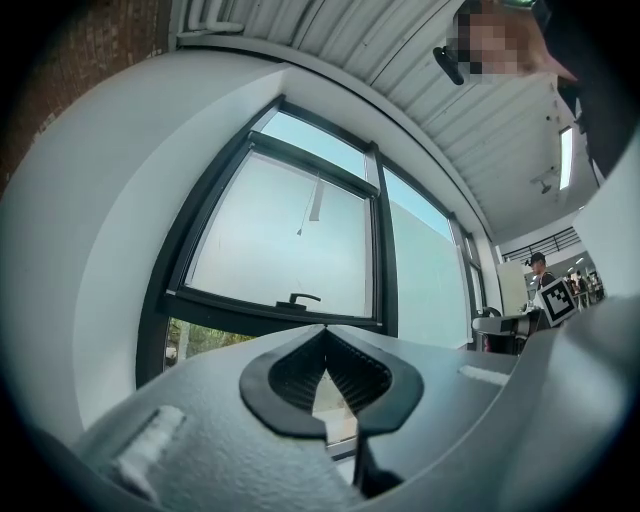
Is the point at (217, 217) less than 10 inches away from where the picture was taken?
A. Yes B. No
B

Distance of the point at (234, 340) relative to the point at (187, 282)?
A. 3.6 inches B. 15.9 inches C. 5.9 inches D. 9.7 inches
D

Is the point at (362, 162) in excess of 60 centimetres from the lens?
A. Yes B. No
A

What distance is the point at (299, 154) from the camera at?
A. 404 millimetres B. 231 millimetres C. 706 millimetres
C

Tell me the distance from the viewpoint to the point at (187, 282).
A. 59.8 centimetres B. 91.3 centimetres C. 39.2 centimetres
C

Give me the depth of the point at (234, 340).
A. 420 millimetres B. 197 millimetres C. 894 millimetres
A

